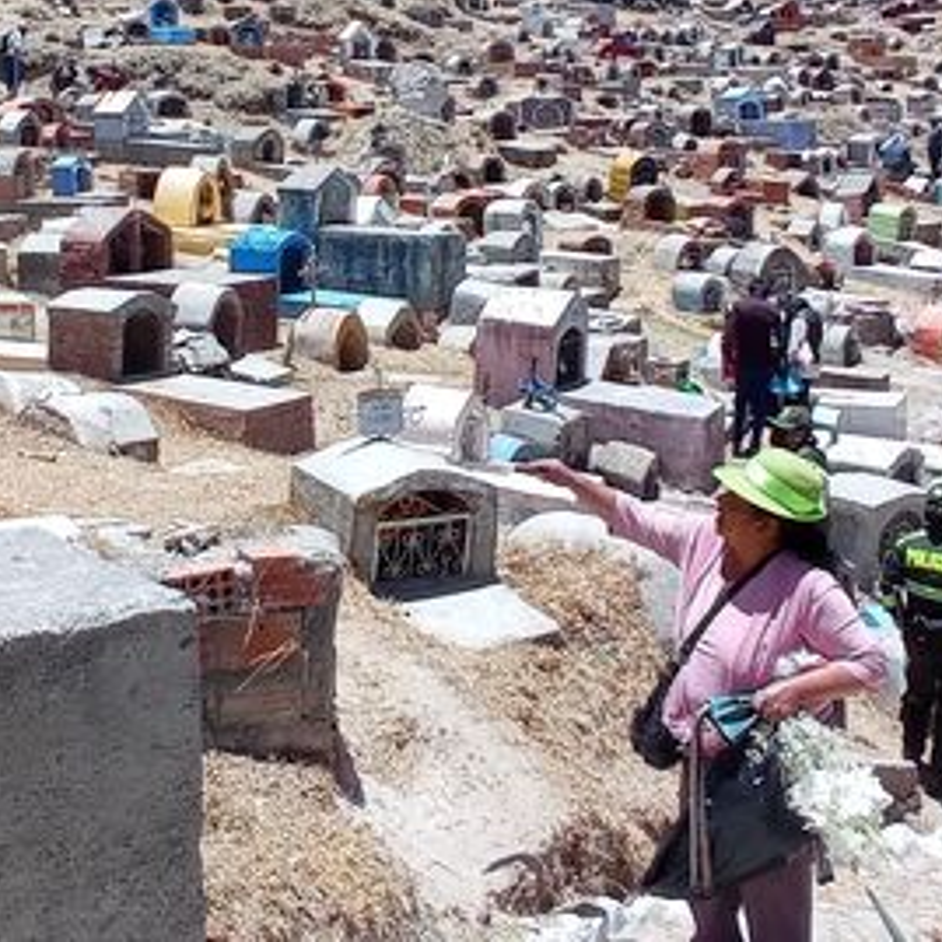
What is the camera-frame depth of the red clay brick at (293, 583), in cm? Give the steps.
Opposite edges: (250, 579), (341, 576)
Physical size parallel to the image plane ≈ 26.7 cm
Apparent size = sqrt((341 - 250)^2 + (579 - 576)^2) = 91 px
Focal length ≈ 1790 px
Distance = focal length * physical size / apparent size = 1790 * 26.7 / 91 = 525.2 cm
